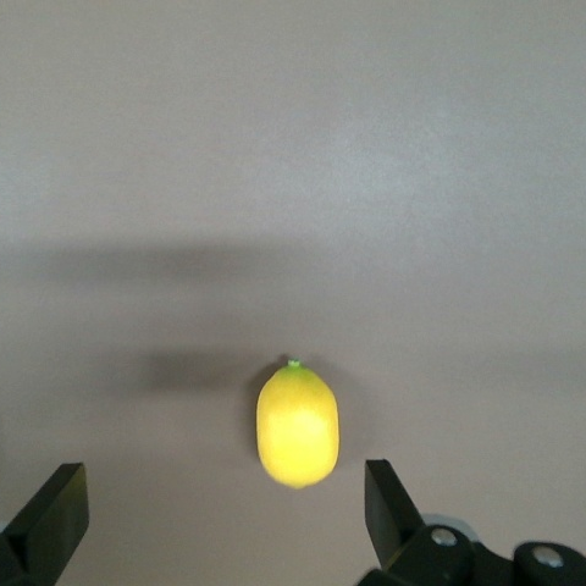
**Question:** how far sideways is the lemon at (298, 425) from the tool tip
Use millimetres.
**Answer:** Right: 40 millimetres.

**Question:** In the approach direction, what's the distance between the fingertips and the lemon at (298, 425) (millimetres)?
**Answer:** 152 millimetres.

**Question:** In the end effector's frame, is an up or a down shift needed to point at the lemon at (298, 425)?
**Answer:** Down.

